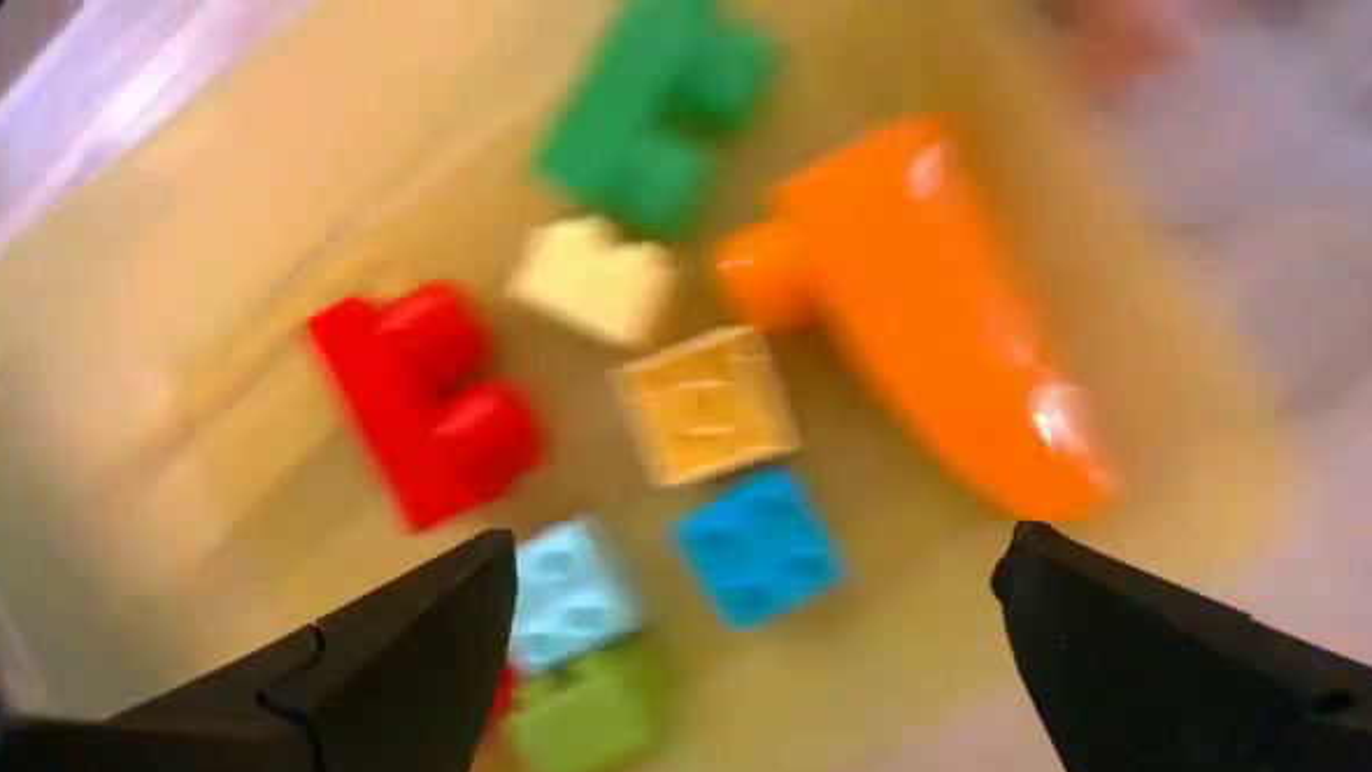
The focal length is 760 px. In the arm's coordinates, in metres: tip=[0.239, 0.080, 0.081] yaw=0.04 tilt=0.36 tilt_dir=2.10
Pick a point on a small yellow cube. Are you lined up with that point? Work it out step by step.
Small yellow cube: at (703, 405)
Where the gripper would land: (782, 493)
Error right in the picture ≈ -0.018 m
Error up in the picture ≈ 0.021 m
Picture right, in the arm's axes = (cos(yaw), sin(yaw)) = (cos(0.04), sin(0.04)) = (0.999, 0.040)
Picture up, in the arm's axes = (-sin(yaw), cos(yaw)) = (-0.040, 0.999)
Move = error right × picture right + error up × picture up = -0.018 × (0.999, 0.040) + 0.021 × (-0.040, 0.999) = (-0.019, 0.020) m
New position = tip + move = (0.239, 0.080) + (-0.019, 0.020) = (0.220, 0.100) m
Distance to move = √((-0.019)² + 0.020²) = 0.028 m
Lined up (within 0.02 m)? 0.028 ≥ 0.02, so no
